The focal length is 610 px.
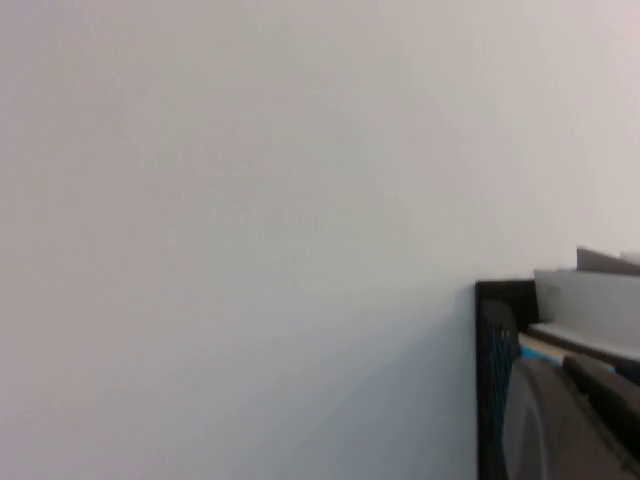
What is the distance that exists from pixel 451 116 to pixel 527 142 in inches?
3.15

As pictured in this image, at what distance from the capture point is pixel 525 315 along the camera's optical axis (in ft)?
1.922

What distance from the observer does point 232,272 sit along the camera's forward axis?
0.540 meters

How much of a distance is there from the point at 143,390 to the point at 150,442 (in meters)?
0.047

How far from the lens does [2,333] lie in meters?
0.512

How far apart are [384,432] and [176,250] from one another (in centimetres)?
26.0

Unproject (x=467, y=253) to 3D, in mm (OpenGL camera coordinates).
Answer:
(139, -7, -583)

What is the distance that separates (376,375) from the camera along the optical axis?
576 mm

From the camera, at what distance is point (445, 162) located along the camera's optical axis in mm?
568

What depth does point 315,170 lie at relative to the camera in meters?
0.545

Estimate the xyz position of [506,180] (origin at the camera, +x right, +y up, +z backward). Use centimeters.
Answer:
(17.5, 6.3, -58.2)

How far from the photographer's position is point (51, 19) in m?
0.493

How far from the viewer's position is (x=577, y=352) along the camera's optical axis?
0.435m

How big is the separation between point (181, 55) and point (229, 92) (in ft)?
0.160

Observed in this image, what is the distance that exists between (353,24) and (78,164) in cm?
26.5

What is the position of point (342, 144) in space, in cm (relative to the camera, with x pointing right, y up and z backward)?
(1.8, 9.2, -54.8)

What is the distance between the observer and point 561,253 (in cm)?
60.0

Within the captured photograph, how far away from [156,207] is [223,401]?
7.18 inches
